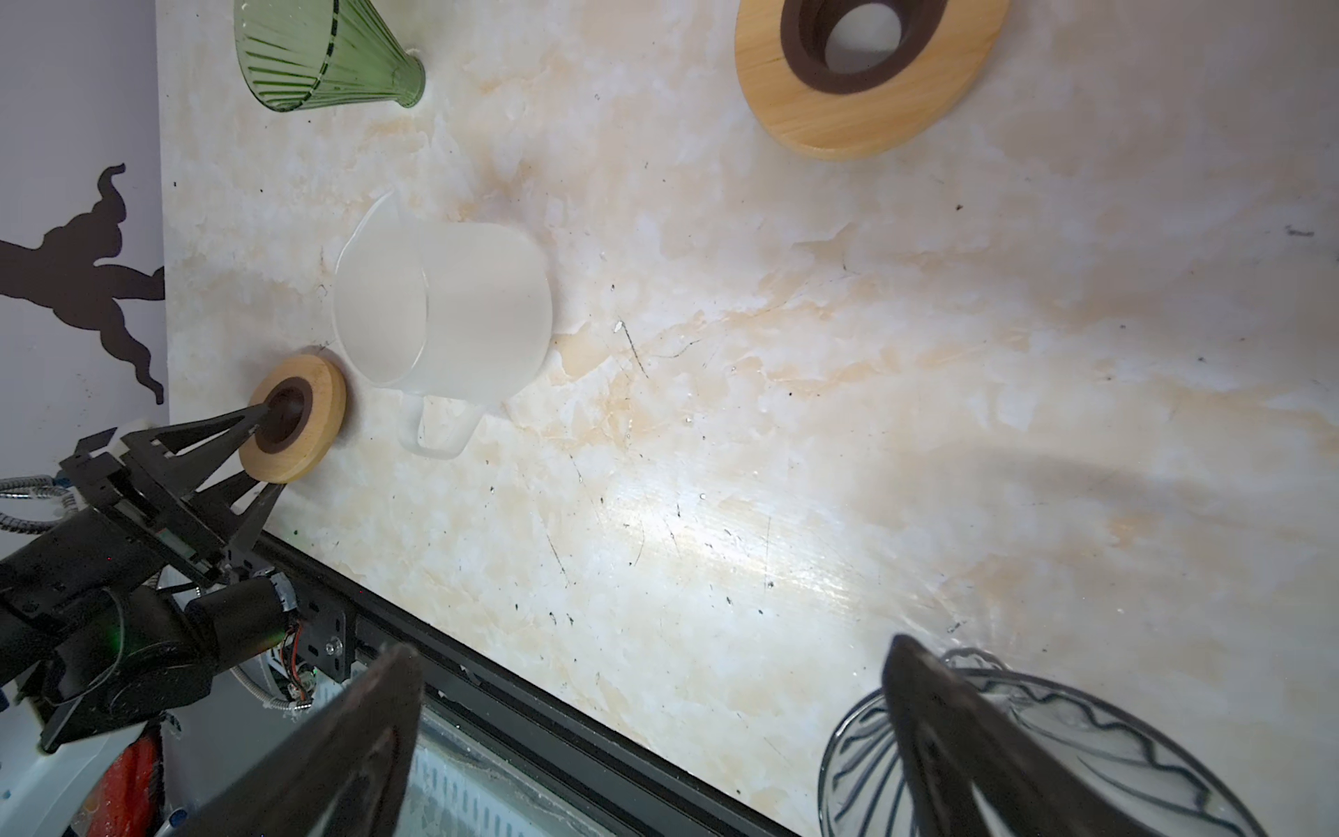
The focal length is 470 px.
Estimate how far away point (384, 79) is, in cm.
29.6
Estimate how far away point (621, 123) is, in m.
0.26
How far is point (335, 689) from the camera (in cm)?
42.1
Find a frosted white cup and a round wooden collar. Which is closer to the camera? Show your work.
Frosted white cup: at (434, 353), depth ≈ 23.1 cm
Round wooden collar: at (830, 114), depth ≈ 19.1 cm
Compare the depths: 19.1 < 23.1
Closer: round wooden collar
